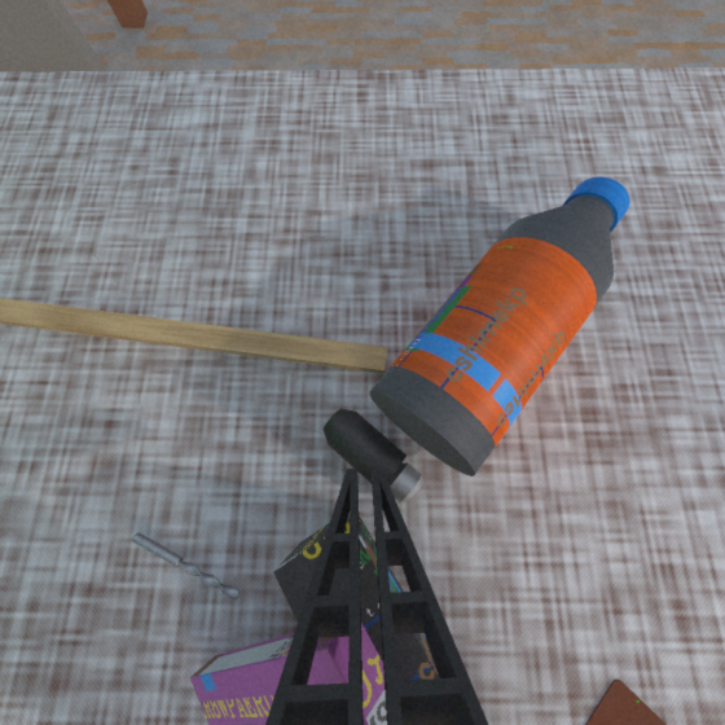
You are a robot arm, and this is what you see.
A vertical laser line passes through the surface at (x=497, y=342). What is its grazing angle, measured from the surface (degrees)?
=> About 88°
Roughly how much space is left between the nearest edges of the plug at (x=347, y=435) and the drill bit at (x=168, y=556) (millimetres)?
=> About 80 millimetres
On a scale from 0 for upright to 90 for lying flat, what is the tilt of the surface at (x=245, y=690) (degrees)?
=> About 46°
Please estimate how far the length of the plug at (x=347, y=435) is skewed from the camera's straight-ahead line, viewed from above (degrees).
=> About 47°
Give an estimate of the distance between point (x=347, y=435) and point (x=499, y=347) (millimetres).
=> About 81 millimetres
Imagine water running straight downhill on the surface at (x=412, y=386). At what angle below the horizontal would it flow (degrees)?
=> About 30°
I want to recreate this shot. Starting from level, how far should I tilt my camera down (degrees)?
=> About 73°
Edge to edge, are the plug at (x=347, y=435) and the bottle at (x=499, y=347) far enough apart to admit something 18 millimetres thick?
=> No
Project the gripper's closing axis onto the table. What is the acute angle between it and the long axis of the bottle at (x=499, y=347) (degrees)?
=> About 48°
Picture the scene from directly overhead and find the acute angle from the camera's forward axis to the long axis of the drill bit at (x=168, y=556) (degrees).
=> About 62°
